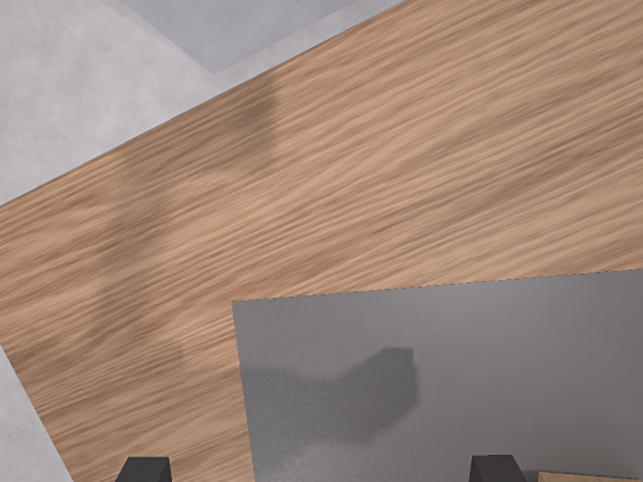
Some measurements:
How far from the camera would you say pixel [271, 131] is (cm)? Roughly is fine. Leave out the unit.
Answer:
15
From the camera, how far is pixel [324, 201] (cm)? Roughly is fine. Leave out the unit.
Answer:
16
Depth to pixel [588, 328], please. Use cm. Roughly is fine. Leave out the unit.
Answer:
15
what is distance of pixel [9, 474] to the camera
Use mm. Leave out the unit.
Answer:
1018
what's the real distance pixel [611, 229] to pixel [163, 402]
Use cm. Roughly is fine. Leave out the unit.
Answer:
19
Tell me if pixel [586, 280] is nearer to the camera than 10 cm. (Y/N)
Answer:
N
